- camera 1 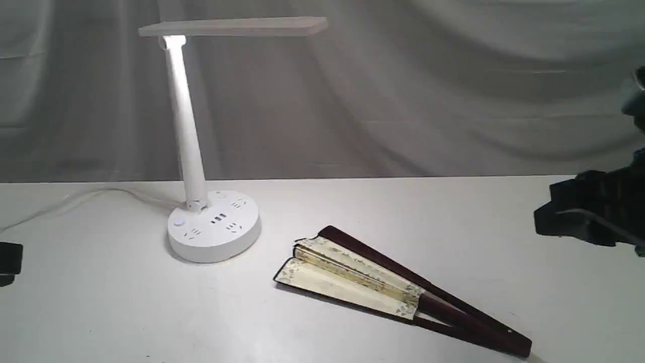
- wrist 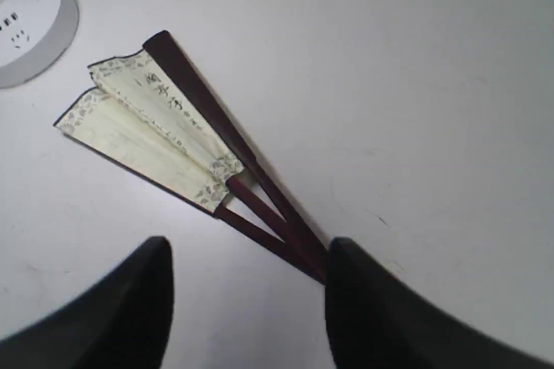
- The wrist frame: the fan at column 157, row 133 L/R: left
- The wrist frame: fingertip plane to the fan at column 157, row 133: 12.4 inches
